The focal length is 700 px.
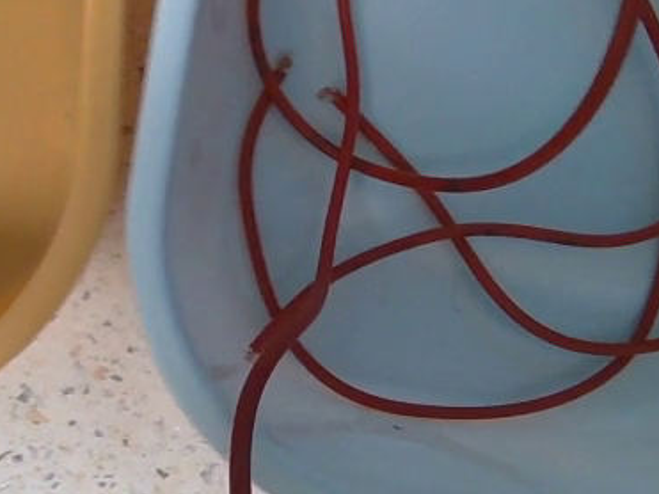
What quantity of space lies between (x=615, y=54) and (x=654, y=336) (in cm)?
7.1

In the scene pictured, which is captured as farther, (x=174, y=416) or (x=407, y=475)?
(x=174, y=416)

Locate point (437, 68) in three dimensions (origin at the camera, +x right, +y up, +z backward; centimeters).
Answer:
(2.6, 4.3, -17.9)

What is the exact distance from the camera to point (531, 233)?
181mm

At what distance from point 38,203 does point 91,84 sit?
66 millimetres

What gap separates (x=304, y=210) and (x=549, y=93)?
0.068 metres

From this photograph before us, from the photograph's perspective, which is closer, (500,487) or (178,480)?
(500,487)

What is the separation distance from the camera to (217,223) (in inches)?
6.44

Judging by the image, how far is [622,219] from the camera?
0.186 metres

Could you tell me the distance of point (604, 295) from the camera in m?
0.185

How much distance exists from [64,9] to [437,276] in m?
0.110

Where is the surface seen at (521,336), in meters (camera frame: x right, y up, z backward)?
(0.048, -0.023, -0.181)

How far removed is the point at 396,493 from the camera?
120mm

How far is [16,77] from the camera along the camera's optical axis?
0.521 feet

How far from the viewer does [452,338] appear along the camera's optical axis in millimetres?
177

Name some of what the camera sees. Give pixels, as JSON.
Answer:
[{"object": "red cable", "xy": [469, 183]}, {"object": "white tray", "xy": [201, 310]}]

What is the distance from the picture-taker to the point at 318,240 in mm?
172

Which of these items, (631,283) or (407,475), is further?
(631,283)
